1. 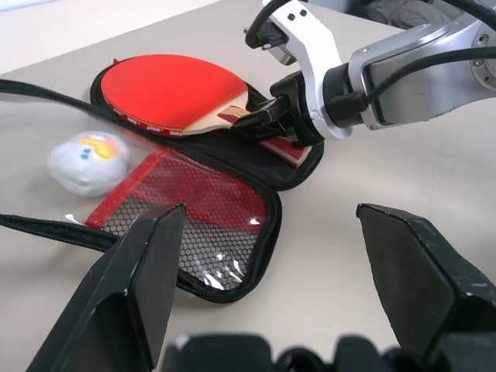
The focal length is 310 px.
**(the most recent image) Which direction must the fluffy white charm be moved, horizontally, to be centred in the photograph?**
right

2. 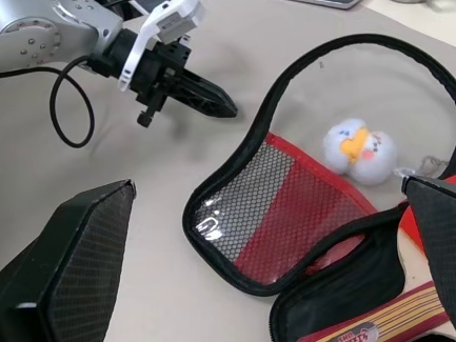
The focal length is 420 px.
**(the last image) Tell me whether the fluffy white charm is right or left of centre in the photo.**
right

